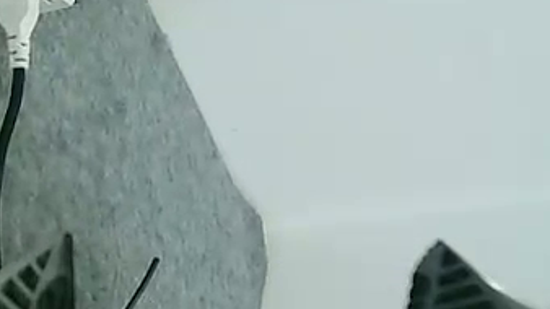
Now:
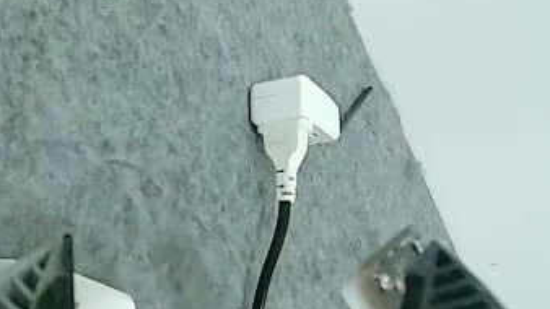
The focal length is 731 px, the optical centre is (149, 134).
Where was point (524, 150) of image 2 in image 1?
[255, 17]
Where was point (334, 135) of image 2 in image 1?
[69, 0]
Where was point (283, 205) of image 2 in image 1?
[17, 72]
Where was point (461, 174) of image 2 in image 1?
[203, 45]
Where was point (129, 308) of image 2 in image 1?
out of view
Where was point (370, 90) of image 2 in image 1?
out of view
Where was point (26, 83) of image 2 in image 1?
out of view
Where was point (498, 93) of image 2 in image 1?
out of view
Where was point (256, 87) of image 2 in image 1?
out of view
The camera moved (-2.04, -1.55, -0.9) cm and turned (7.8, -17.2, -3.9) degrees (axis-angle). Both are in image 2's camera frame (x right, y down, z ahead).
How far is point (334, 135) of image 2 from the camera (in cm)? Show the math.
Same point in image 1: (69, 0)
Lens distortion: small
With the camera's turn undone = (69, 0) rotated by (-7.8, 17.2, 3.9) degrees = (296, 103)
Disparity in x = 296 − 334 = -38 px
Pixels from centre = 296 − 149 = 147 px
Depth = (focal length × move right − pixels from centre × move ahead) ÷ disparity = (731 × (-2.04) − 147 × (-0.9)) ÷ (-38) = (-1491.24 − (-132.3)) ÷ (-38) = -1358.94 ÷ (-38) = 35.8 cm
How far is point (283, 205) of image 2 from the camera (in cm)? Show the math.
Same point in image 1: (17, 72)
Lens distortion: small
With the camera's turn undone = (17, 72) rotated by (-7.8, 17.2, 3.9) degrees = (240, 171)
Disparity in x = 240 − 283 = -43 px
Pixels from centre = 240 − 149 = 91 px
Depth = (focal length × move right − pixels from centre × move ahead) ÷ disparity = (731 × (-2.04) − 91 × (-0.9)) ÷ (-43) = (-1491.24 − (-81.9)) ÷ (-43) = -1409.34 ÷ (-43) = 32.8 cm
